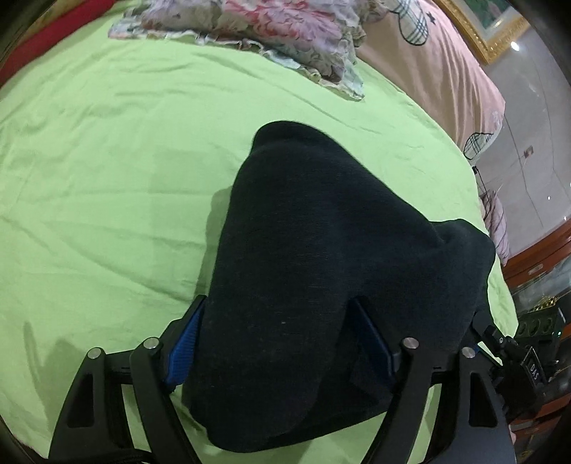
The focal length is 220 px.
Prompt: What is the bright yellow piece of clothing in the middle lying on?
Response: The clothing is black, not yellow; it's on a sheet.

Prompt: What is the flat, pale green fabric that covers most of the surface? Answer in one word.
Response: Sheet

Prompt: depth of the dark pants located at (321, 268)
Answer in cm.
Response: 9.7 cm

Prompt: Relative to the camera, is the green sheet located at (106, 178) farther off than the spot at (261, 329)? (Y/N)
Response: Y

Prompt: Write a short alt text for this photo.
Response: A robot gripper reaches towards a bundled dark garment on a pale green sheet.

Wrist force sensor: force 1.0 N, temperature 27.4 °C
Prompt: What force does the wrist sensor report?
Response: 1.0 N

